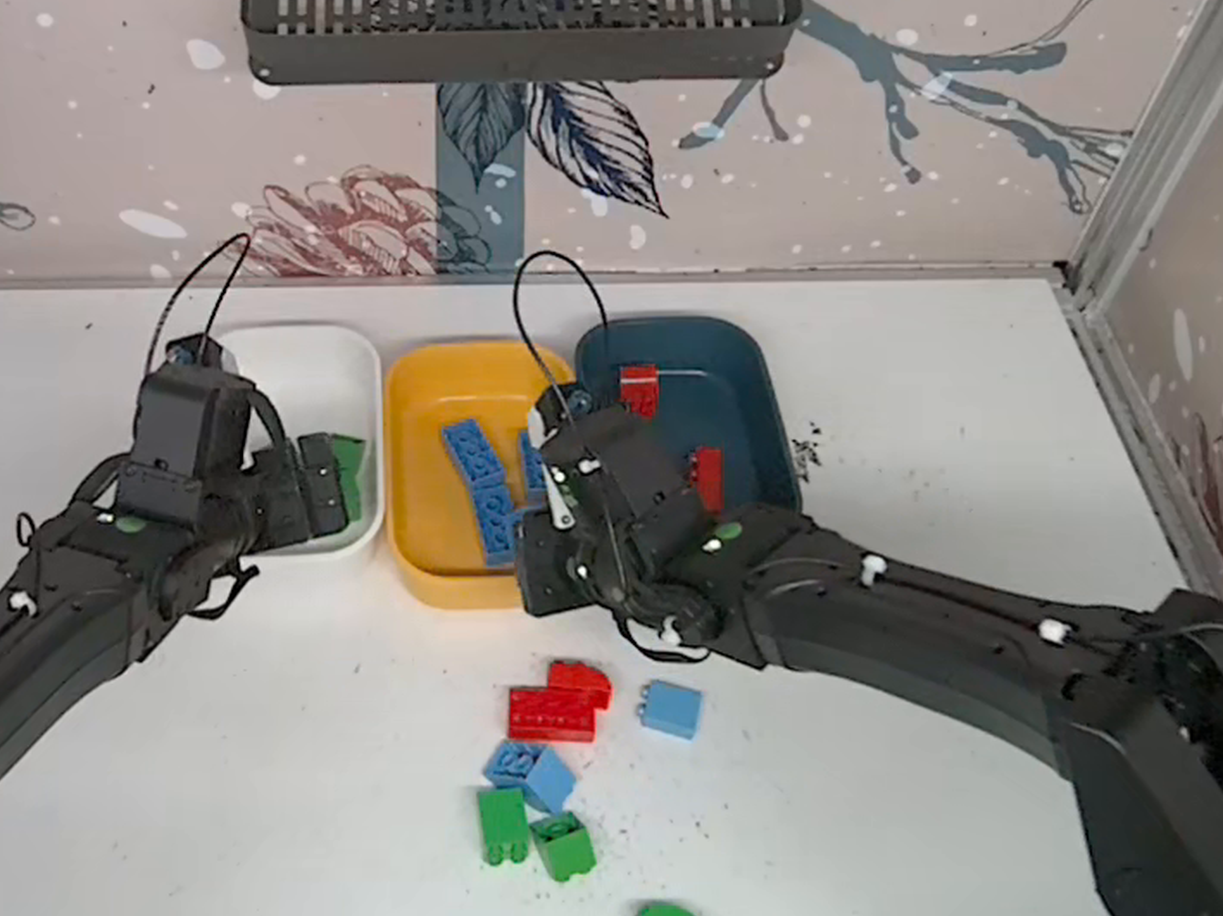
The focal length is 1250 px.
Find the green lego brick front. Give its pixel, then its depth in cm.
(504, 818), 86.9 cm
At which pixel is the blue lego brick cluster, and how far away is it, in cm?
(537, 770), 87.6 cm
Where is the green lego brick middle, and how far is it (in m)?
(564, 849), 0.858 m
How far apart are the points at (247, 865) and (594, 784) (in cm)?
25.2
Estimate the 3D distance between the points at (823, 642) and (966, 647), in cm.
7.8
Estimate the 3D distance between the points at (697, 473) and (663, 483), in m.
0.351
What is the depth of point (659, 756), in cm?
93.6
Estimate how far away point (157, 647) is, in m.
0.654
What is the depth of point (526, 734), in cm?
92.6
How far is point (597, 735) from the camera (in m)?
0.926
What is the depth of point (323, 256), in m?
1.262
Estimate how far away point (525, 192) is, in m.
1.213
